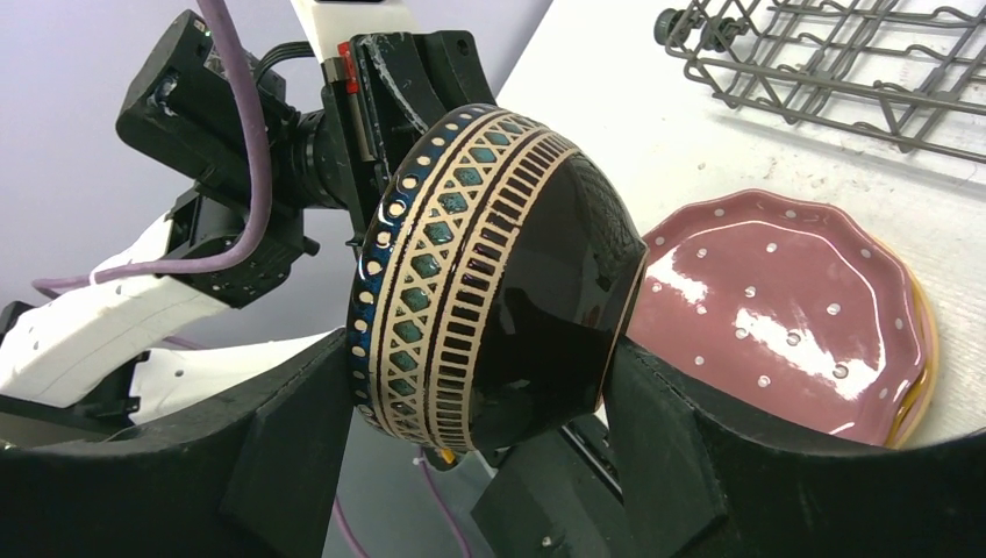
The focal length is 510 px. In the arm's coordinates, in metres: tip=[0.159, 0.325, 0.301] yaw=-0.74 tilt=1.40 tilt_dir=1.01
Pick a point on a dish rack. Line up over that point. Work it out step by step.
Dish rack: at (861, 66)
Going straight down, the gripper lands at: (794, 439)
Offset right in the image ≈ 0.111 m
Offset up in the image ≈ 0.265 m
Image right, in the arm's axes = (cos(yaw), sin(yaw)) = (cos(-0.74), sin(-0.74)) = (0.738, -0.674)
Image up, in the arm's axes = (-sin(yaw), cos(yaw)) = (0.674, 0.738)
Move = offset right × image right + offset up × image up = 0.111 × (0.738, -0.674) + 0.265 × (0.674, 0.738) = (0.261, 0.121) m
Target = tip + move = (0.159, 0.325) + (0.261, 0.121) = (0.420, 0.446) m
Distance to move = √(0.261² + 0.121²) = 0.288 m
Lined up already (within 0.02 m)? 0.288 ≥ 0.02, so no
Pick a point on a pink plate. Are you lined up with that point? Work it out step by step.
Pink plate: at (774, 307)
Going straight down, the gripper lands at: (794, 439)
Offset right in the image ≈ 0.019 m (measured parallel to the ground, though from here the point appears left of the landing spot)
Offset up in the image ≈ 0.078 m
Image right, in the arm's axes = (cos(yaw), sin(yaw)) = (cos(-0.74), sin(-0.74)) = (0.738, -0.674)
Image up, in the arm's axes = (-sin(yaw), cos(yaw)) = (0.674, 0.738)
Move = offset right × image right + offset up × image up = 0.019 × (0.738, -0.674) + 0.078 × (0.674, 0.738) = (0.067, 0.045) m
Target = tip + move = (0.159, 0.325) + (0.067, 0.045) = (0.226, 0.370) m
Distance to move = √(0.067² + 0.045²) = 0.081 m
Lined up (within 0.02 m)? 0.081 ≥ 0.02, so no
